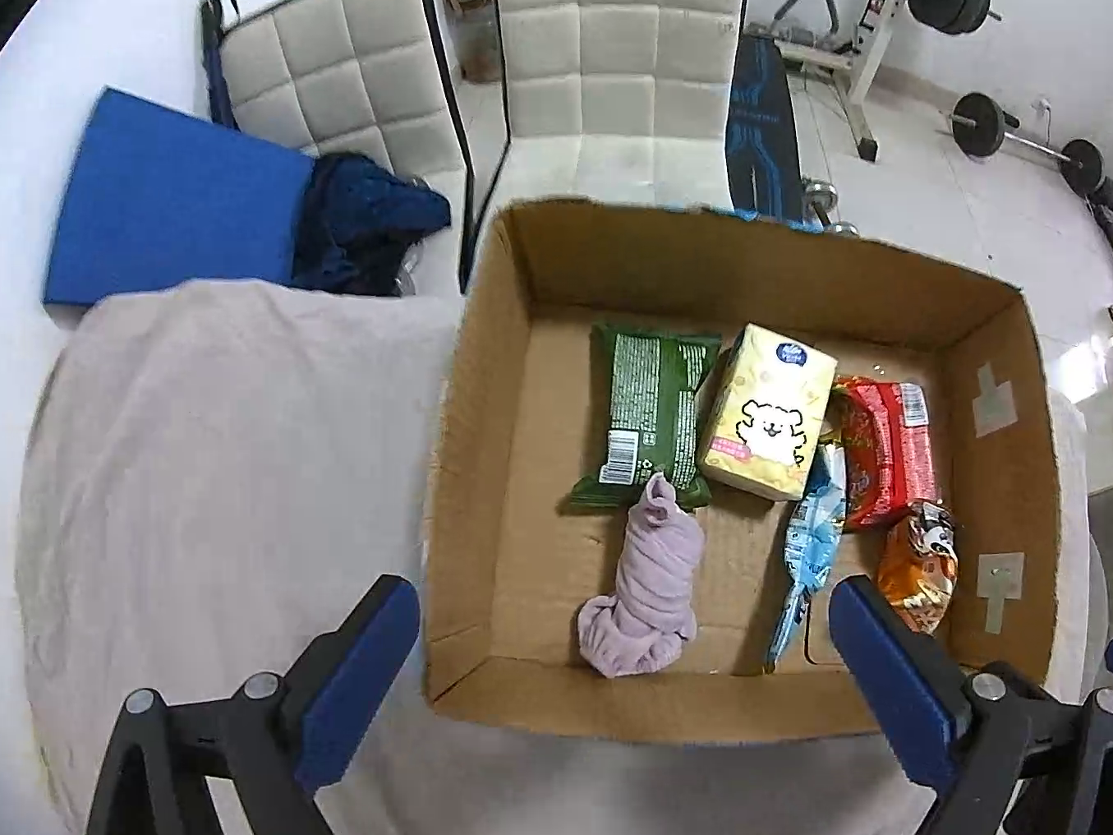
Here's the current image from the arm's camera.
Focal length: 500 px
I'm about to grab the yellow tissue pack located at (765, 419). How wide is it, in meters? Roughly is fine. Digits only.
0.06
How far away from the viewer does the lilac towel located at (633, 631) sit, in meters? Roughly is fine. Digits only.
0.25
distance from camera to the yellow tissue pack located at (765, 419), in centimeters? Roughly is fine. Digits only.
28
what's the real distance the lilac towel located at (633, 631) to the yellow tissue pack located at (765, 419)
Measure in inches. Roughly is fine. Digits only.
5
